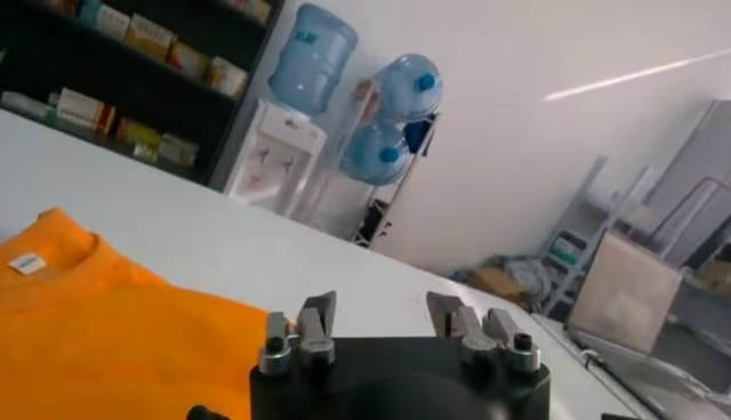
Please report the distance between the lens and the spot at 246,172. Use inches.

60.3 inches.

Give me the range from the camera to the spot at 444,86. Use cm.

198.8 centimeters.

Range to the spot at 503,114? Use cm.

213.4 centimeters.

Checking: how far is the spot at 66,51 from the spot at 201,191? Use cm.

146.0 centimeters.

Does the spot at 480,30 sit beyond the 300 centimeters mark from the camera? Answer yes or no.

No.

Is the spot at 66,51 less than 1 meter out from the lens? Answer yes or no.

No.

